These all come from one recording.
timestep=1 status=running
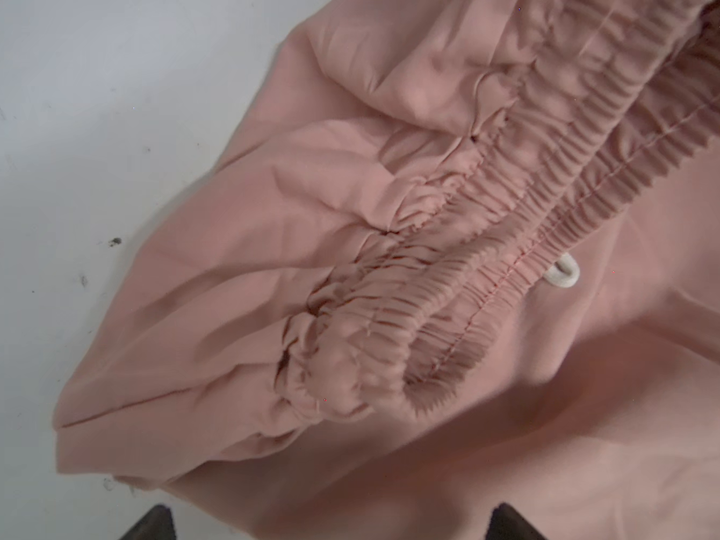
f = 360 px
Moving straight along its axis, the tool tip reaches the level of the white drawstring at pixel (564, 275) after 62 mm.
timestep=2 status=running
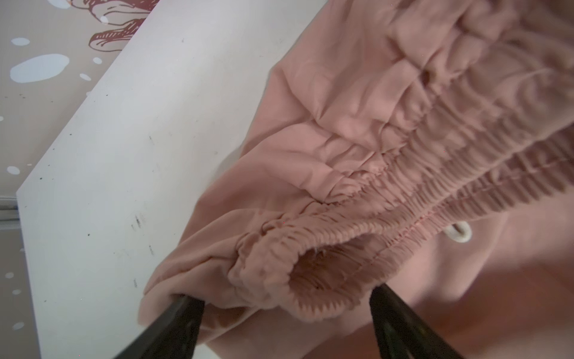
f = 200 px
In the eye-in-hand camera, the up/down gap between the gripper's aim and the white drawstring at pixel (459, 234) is 11 mm up.
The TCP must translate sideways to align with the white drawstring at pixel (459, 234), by 97 mm right.
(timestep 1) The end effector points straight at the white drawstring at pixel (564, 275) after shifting 88 mm right and 40 mm up.
